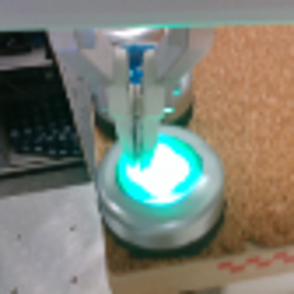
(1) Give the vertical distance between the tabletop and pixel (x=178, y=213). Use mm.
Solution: 33 mm
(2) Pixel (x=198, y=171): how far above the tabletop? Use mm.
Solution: 37 mm
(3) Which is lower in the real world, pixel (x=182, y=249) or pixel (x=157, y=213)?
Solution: Pixel (x=182, y=249)
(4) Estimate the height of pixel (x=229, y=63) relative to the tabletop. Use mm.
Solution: 0 mm
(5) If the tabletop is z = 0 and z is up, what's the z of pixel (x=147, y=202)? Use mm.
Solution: 35 mm
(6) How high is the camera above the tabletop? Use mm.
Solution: 191 mm
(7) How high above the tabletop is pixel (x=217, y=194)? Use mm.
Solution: 31 mm
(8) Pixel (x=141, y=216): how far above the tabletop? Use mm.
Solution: 32 mm
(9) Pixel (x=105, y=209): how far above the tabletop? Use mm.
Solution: 27 mm
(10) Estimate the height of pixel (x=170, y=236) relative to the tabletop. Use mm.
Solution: 24 mm
